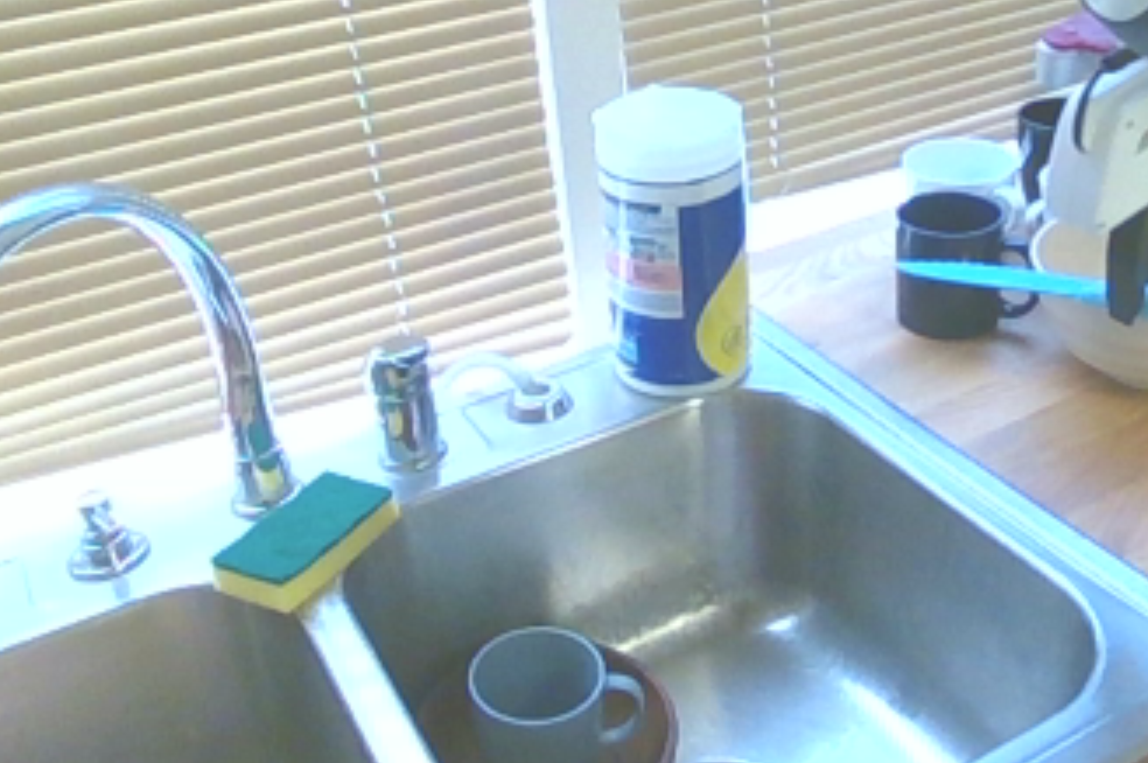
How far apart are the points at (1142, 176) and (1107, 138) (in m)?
0.054
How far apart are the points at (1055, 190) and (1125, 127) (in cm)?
4.7
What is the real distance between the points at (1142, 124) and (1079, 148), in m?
0.043
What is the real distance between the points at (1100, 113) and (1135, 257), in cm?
13.5
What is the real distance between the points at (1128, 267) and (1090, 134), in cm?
13.7
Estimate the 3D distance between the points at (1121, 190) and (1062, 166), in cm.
4.0
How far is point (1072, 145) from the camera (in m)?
0.698
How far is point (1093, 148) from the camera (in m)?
0.689
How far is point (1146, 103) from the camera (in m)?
0.701
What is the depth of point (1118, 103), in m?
0.686
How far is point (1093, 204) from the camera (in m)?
0.705
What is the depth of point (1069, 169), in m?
0.702
